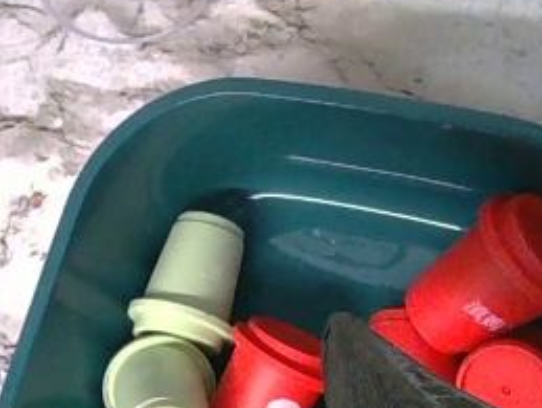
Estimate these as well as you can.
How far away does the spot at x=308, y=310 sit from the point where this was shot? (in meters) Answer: The spot at x=308, y=310 lies at roughly 0.278 m from the camera.
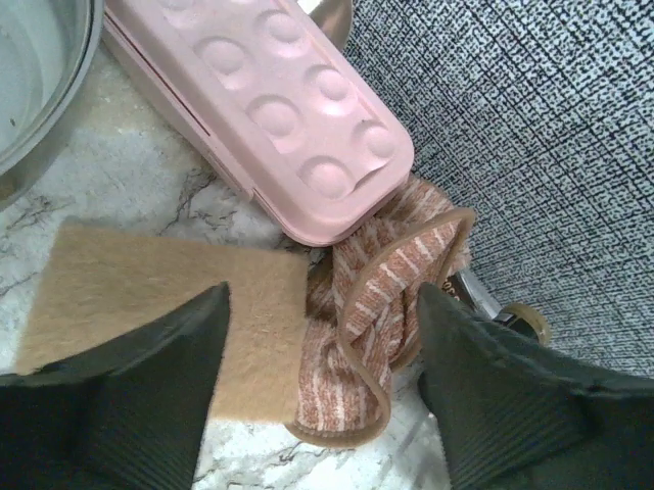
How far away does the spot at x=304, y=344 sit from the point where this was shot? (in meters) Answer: The spot at x=304, y=344 lies at roughly 0.244 m from the camera.
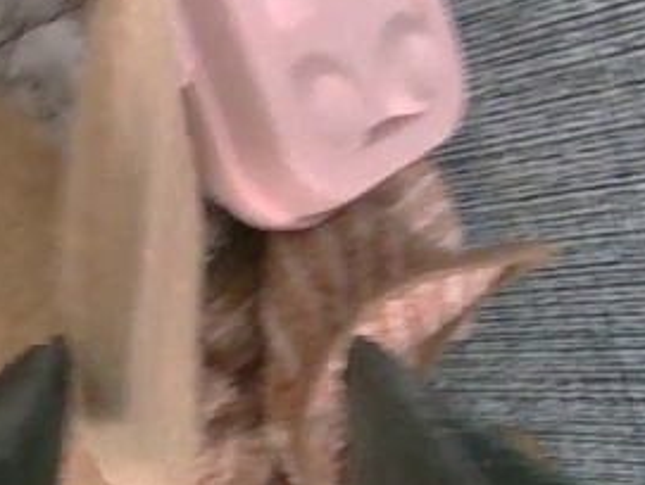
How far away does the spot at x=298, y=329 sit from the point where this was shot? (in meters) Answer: The spot at x=298, y=329 lies at roughly 0.281 m from the camera.
